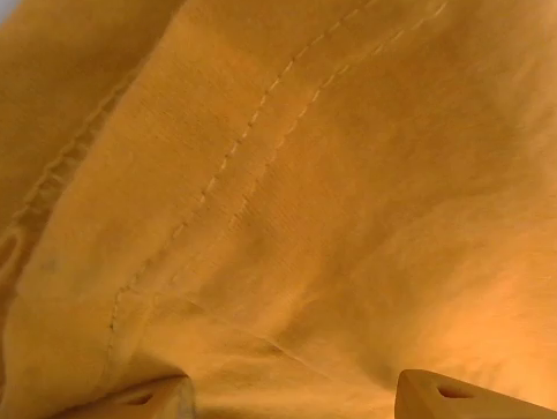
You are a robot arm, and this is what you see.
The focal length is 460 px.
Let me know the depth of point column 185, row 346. 8.7 centimeters
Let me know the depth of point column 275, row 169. 8.1 centimeters
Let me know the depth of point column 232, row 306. 8.6 centimeters
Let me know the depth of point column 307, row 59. 7.7 centimeters
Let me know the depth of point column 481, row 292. 11.2 centimeters
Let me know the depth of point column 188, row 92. 6.9 centimeters
